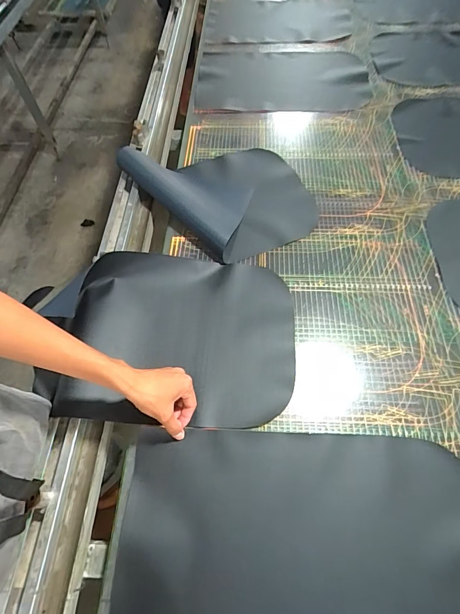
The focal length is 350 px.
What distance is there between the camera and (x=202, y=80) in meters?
1.080

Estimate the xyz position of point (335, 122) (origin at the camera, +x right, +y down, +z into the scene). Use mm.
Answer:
(299, -523, 978)

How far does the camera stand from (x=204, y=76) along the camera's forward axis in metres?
1.088

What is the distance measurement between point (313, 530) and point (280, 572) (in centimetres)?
6.9

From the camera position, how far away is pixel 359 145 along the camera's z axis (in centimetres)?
93.7

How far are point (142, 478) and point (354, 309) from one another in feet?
1.543

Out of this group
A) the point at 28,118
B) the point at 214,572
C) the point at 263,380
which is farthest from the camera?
the point at 28,118

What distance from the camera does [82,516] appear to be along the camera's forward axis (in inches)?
19.65

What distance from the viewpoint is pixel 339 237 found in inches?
29.64

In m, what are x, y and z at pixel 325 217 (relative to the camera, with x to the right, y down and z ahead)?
(0.216, -0.203, 0.784)

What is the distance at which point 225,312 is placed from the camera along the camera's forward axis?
0.648 metres

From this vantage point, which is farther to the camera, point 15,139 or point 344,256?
point 15,139

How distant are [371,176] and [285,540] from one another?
0.804m

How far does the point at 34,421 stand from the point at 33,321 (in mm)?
171

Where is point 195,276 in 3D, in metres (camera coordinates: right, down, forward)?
(-0.067, -0.061, 0.676)

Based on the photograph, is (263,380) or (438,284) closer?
(263,380)

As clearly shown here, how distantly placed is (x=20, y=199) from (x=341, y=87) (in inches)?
65.35

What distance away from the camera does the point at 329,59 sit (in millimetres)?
1179

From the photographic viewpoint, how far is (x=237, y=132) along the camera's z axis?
0.941m

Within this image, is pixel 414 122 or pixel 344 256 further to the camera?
pixel 414 122

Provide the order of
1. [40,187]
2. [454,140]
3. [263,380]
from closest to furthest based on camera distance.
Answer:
1. [263,380]
2. [454,140]
3. [40,187]

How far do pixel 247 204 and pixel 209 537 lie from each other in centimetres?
65.4

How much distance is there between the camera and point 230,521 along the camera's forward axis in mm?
505
